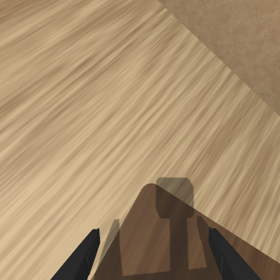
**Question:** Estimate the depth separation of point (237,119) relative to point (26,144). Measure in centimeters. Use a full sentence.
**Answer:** Compared with point (26,144), point (237,119) is farther from the lens by 7.3 cm.

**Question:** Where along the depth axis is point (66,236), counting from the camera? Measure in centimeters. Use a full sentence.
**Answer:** Relative to the camera, point (66,236) sits at a depth of 18.7 cm.

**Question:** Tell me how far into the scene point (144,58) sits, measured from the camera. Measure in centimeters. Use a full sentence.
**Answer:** The camera sees point (144,58) at a depth of 26.0 cm.

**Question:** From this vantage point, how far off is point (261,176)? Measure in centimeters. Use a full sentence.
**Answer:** The camera sees point (261,176) at a depth of 25.9 cm.

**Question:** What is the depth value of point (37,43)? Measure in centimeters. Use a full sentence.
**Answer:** Relative to the camera, point (37,43) sits at a depth of 22.9 cm.

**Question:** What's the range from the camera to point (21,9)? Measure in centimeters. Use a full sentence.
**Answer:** Seen from the camera, point (21,9) lies at a depth of 23.5 cm.

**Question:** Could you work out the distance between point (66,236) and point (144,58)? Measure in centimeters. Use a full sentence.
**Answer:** Point (66,236) and point (144,58) are 20.4 cm apart.

